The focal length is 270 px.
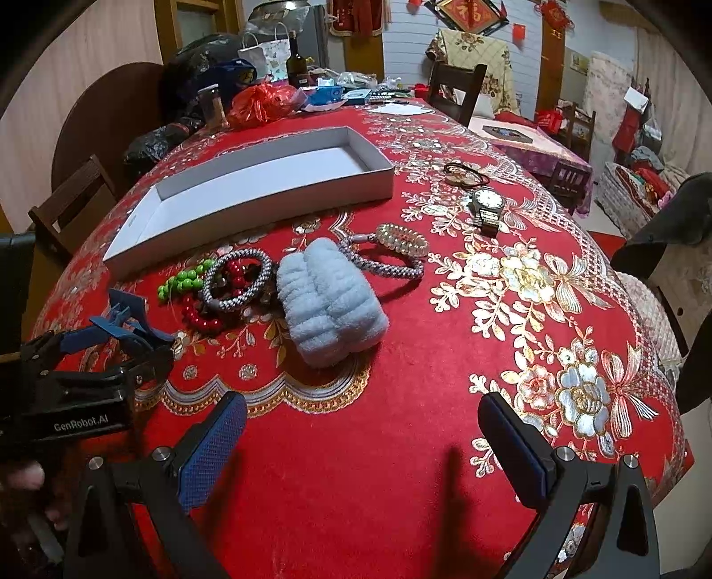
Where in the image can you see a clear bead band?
[400,241]

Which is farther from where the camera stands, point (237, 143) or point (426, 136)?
point (237, 143)

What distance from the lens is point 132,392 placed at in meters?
0.101

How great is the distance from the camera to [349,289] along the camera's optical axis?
0.137 metres

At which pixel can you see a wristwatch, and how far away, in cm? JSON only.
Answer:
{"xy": [487, 207], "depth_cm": 23.2}

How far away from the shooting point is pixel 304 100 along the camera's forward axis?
0.577 meters

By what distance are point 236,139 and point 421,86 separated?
100.80 inches

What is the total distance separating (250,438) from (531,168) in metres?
2.075

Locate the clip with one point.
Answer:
[120, 320]

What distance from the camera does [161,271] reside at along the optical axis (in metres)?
0.227

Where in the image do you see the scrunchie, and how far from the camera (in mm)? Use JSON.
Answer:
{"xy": [329, 302], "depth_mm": 137}

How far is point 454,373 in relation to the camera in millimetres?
147

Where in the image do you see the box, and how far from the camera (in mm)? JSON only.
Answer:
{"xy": [249, 209], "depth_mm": 229}

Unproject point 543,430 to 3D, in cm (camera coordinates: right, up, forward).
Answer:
(10.4, -6.4, 11.9)

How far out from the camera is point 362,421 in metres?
0.135

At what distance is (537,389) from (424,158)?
1.106ft

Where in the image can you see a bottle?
(297, 62)

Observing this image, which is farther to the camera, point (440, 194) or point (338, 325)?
point (440, 194)

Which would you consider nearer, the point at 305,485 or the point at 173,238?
the point at 305,485

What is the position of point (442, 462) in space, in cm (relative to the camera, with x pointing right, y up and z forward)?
(4.2, -7.2, 11.8)

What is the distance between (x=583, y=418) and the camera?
11.7 cm

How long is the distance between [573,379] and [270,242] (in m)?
0.261

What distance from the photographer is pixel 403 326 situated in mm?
169
